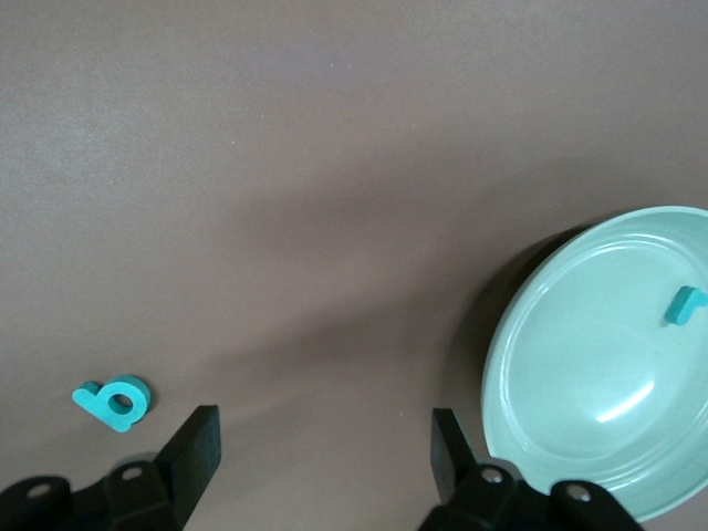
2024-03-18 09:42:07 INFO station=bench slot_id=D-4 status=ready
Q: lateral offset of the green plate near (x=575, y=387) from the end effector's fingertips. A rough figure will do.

Right 15 centimetres

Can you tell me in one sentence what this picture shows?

Two black gripper fingers reach in over a plain greyish-brown surface, with a small turquoise piece with a round hole on the left and a pale mint-green dish on the right holding another turquoise piece, partly cut off by the frame.

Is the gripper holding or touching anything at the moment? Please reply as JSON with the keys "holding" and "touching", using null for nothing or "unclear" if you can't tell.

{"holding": null, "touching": "unclear"}

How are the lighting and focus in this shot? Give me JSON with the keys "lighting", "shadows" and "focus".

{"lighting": "moderate, with a bright reflection on the shiny dish", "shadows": "soft, broad shadows across the surface, darkest beside the dish", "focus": "mostly clear, slightly soft"}

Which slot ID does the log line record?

D-4

